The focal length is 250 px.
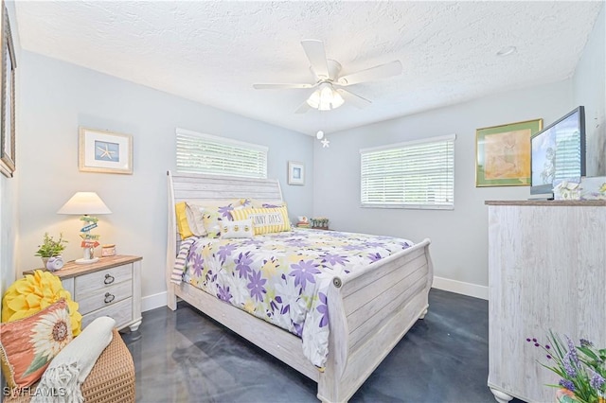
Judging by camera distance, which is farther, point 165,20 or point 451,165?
point 451,165

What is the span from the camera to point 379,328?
1884 millimetres

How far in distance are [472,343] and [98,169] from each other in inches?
156

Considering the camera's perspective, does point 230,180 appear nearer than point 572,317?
No

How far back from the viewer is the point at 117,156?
2727 mm

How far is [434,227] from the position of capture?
3.70 metres

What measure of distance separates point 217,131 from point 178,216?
1.39 metres

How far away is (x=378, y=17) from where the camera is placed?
181 cm

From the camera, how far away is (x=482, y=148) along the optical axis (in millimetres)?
3301

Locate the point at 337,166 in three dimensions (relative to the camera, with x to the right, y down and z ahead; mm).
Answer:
(670, -670, 4906)

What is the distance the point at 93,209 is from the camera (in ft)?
7.50

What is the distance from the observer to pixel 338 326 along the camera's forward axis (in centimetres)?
144

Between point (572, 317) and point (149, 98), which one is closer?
point (572, 317)

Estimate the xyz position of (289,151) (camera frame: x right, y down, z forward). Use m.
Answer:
(-0.26, -0.93, 4.76)

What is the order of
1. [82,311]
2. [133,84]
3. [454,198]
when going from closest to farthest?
[82,311], [133,84], [454,198]

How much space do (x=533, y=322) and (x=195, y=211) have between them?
3.13 meters

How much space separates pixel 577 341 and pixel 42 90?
432 cm

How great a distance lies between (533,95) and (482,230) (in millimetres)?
1694

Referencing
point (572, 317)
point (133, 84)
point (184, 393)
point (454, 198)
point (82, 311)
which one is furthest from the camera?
point (454, 198)

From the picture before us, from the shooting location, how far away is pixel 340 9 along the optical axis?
1.74m

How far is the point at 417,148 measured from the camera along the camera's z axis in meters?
3.88

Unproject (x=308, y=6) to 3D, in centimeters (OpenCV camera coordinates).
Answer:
(4, -133, 172)

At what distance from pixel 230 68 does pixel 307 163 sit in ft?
9.10
